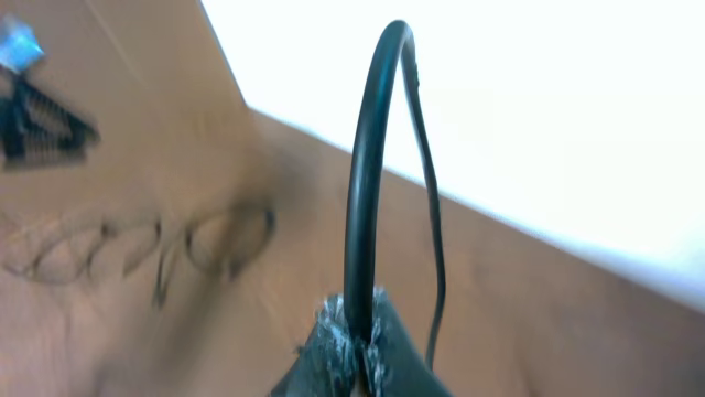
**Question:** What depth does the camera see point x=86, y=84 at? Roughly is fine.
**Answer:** 79cm.

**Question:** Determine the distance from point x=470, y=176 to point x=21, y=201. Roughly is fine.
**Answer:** 96cm.

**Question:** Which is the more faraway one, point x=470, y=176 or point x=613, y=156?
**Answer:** Point x=470, y=176.

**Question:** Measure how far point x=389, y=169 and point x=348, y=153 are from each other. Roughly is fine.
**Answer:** 10cm.

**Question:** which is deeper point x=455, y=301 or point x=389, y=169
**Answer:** Point x=389, y=169.

